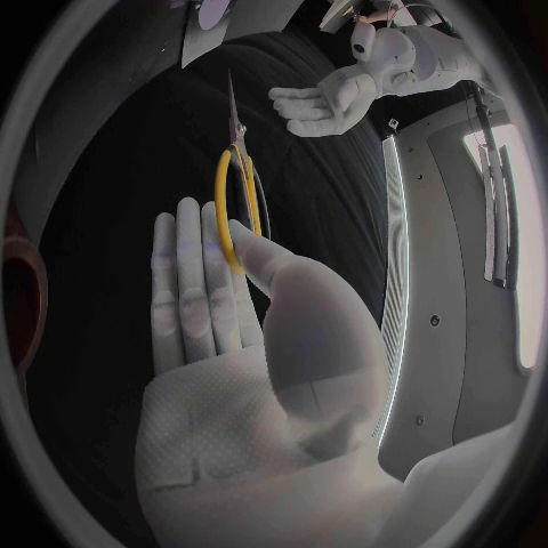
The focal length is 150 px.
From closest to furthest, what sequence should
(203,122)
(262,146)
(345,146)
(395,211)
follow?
(203,122) → (262,146) → (345,146) → (395,211)

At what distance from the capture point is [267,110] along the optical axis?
0.648 m

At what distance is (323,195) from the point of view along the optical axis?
839mm

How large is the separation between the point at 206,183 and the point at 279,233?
33.2 cm

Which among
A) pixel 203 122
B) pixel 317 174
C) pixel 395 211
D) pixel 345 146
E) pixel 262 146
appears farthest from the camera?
pixel 395 211

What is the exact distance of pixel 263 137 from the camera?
623 millimetres

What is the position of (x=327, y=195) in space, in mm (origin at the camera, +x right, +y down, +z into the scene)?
(352, -382, 858)

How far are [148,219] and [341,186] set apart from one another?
1.142m

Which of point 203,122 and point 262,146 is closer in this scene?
point 203,122

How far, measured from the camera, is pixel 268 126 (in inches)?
25.42

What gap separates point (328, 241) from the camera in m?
0.828

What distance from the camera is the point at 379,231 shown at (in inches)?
51.88

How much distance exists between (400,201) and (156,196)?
2265 mm

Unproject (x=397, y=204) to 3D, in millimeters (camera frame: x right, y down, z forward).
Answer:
(1570, -673, 1420)

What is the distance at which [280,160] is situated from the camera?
0.668m

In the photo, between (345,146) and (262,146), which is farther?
(345,146)

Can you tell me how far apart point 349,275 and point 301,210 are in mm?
507

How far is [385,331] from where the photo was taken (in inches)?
44.88

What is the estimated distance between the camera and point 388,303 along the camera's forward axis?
3.961ft

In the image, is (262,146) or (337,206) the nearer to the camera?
(262,146)

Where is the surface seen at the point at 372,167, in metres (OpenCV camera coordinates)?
(1.228, -1.016, 1.420)

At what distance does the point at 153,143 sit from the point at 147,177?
118 mm

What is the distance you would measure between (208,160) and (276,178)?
12.19 inches
